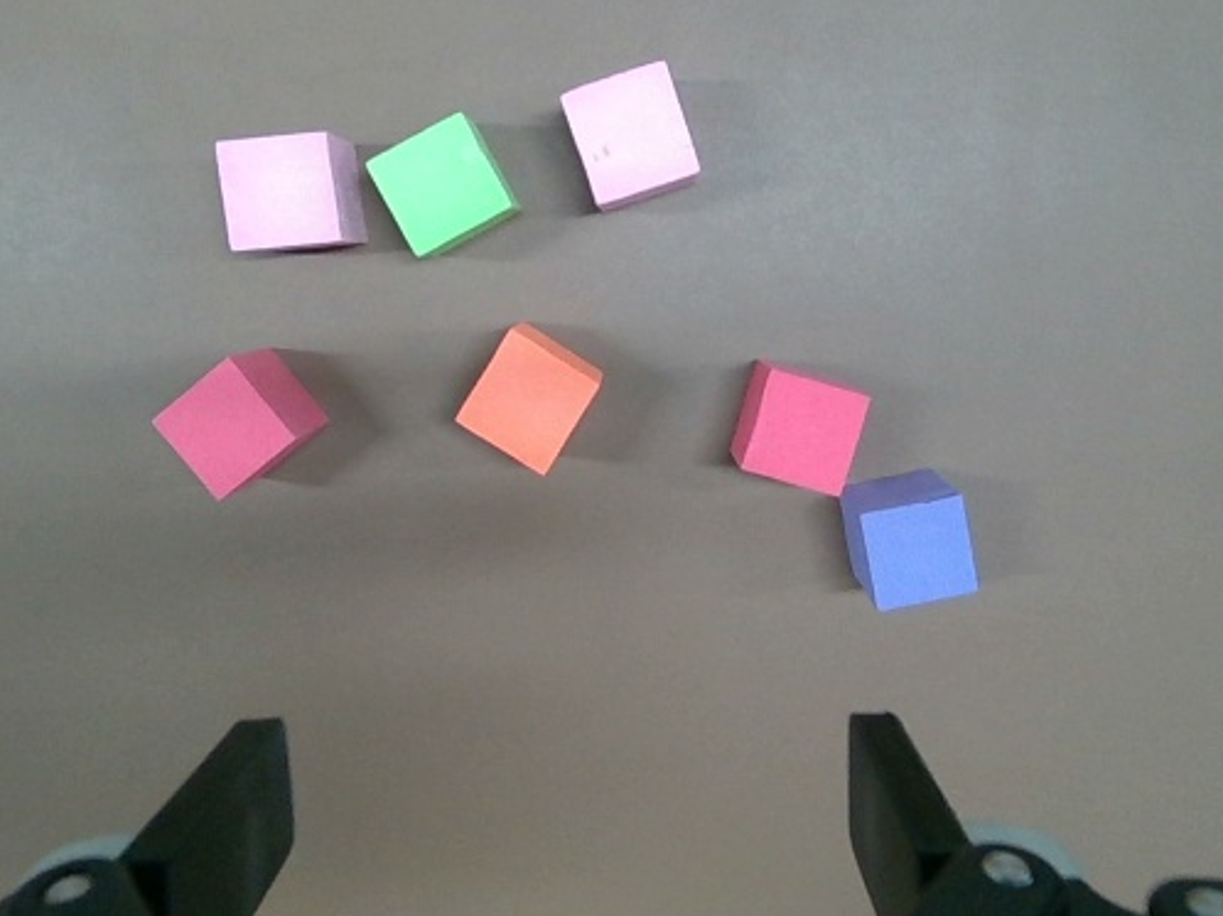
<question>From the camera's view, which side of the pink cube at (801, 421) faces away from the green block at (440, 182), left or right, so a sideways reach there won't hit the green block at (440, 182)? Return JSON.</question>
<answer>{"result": "right"}</answer>
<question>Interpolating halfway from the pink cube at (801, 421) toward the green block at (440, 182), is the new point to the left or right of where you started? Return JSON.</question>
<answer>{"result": "left"}</answer>
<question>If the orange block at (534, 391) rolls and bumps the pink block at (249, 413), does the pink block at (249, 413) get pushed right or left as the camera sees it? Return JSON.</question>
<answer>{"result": "left"}</answer>
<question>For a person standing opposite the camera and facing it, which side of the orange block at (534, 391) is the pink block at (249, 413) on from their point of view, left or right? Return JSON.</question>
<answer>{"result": "right"}</answer>
